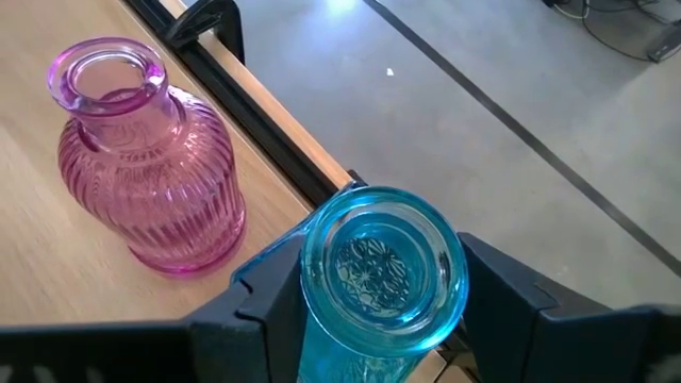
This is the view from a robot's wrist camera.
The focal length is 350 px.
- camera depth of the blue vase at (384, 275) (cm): 9
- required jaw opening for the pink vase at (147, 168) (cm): 6
